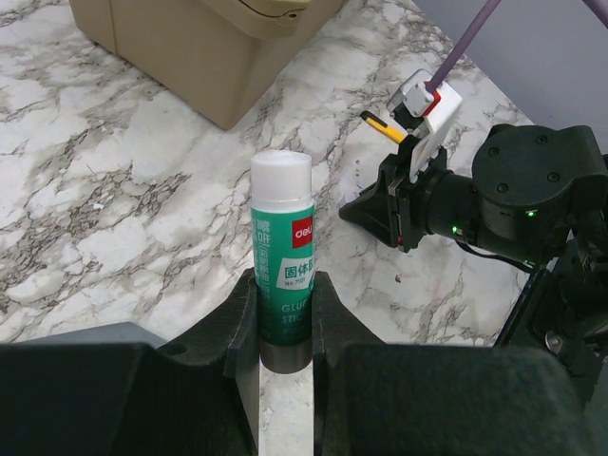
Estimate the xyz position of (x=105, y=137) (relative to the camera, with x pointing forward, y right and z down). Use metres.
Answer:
(0.373, -0.203, -0.096)

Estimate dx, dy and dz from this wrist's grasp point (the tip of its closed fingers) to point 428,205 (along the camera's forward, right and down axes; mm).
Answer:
(178, 114, -42)

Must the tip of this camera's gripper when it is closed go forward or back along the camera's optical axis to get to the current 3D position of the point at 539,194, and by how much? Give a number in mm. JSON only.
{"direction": "forward", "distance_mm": 71}

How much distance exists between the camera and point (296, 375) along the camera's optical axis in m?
0.031

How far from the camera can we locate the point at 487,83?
0.661 meters

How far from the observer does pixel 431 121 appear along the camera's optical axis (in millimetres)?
279

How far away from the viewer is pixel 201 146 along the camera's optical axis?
1.336 feet

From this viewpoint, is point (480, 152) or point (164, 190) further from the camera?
point (164, 190)

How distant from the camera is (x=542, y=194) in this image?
0.219 metres

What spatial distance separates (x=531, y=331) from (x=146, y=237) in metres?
0.468

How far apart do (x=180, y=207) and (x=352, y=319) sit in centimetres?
31.5

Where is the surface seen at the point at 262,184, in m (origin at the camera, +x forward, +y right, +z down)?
(0.103, -0.012, -0.013)

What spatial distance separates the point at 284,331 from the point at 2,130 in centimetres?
39.3

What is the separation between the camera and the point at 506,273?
0.498 metres

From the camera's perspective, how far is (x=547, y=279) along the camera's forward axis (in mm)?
514

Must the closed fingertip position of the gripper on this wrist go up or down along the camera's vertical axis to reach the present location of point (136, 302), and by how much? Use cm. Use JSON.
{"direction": "down", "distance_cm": 4.3}

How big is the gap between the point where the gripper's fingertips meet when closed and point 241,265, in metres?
0.231

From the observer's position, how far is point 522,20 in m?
0.614

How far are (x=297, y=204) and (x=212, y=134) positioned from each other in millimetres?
344

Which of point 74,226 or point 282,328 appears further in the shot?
point 74,226

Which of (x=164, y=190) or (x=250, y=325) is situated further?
(x=164, y=190)

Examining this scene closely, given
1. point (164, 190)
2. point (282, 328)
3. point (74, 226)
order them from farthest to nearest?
1. point (164, 190)
2. point (74, 226)
3. point (282, 328)

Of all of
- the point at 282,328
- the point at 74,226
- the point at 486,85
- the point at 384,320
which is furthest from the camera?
the point at 486,85

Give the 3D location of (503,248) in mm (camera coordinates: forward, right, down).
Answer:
(297, 157, 13)

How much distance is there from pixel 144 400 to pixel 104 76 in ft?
1.504

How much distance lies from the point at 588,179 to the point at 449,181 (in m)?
0.116

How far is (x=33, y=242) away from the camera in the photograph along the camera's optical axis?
0.314 meters
